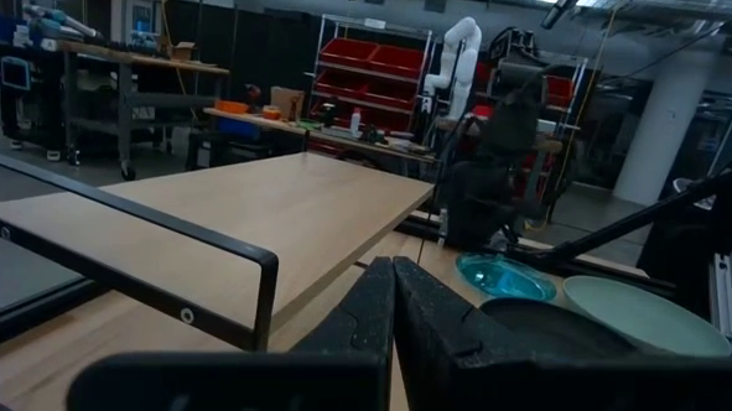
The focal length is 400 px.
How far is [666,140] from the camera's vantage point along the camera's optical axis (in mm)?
4254

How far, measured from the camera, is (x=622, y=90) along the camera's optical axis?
4.225m

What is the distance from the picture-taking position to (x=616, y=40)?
13.604 ft

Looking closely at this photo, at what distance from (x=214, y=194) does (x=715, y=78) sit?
5.431 metres

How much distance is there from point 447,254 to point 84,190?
598 mm

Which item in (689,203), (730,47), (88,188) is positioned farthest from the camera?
(730,47)

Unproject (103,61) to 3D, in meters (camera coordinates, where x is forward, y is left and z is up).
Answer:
(3.439, 2.287, 1.255)

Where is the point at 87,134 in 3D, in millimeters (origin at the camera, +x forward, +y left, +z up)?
(3543, 2504, 639)

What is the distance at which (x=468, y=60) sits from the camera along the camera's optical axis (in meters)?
2.496

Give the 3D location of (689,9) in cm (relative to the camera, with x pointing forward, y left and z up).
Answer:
(399.1, -319.9, 194.2)

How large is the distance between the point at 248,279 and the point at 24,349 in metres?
0.262

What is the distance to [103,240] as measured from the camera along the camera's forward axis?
0.723 feet

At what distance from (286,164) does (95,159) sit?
397.6 centimetres

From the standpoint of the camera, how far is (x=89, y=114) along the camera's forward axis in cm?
342.4

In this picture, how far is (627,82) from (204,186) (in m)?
4.984

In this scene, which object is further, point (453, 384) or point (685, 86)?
point (685, 86)

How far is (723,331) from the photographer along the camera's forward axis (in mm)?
595

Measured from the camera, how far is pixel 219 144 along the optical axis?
10.797 ft

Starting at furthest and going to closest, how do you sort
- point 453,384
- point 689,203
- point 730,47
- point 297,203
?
point 730,47, point 689,203, point 297,203, point 453,384

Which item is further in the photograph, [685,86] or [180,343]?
[685,86]

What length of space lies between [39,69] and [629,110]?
567.4 cm

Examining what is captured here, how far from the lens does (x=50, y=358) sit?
1.055ft

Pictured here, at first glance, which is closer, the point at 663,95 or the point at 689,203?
the point at 689,203
